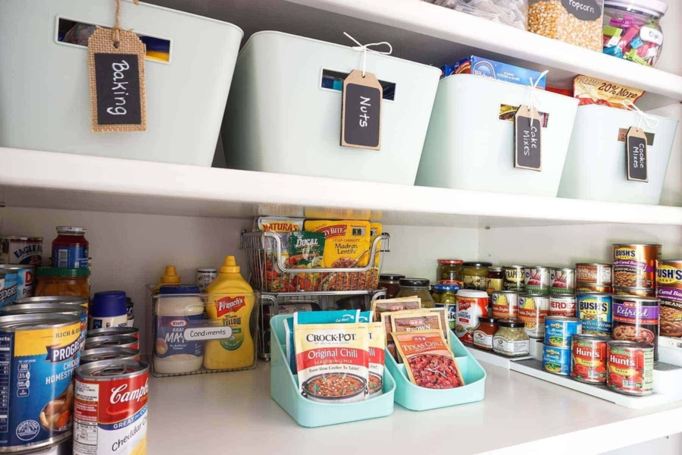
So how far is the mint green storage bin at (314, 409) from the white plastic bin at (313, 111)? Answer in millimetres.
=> 368
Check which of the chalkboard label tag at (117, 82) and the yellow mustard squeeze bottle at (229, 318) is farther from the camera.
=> yellow mustard squeeze bottle
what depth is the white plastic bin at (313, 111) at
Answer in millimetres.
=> 771
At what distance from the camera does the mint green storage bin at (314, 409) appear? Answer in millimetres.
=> 789
